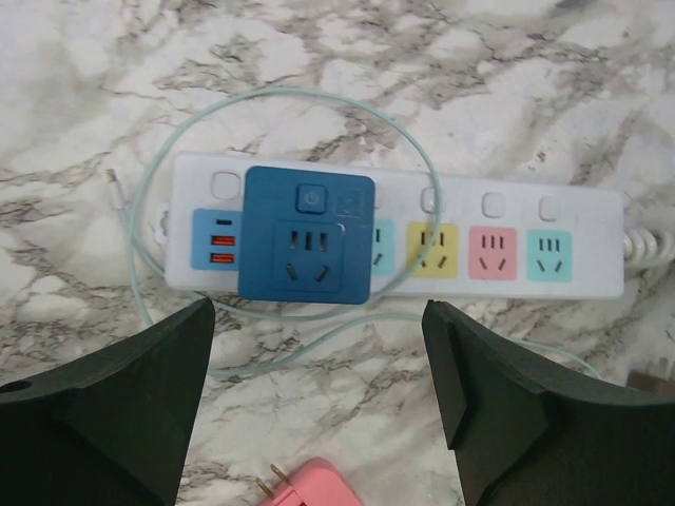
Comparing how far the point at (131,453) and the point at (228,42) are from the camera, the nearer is the point at (131,453).
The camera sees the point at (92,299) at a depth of 9.7 inches.
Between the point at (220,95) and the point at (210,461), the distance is 9.1 inches.
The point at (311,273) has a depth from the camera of 7.2 inches.
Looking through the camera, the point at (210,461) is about 10.1 inches away.
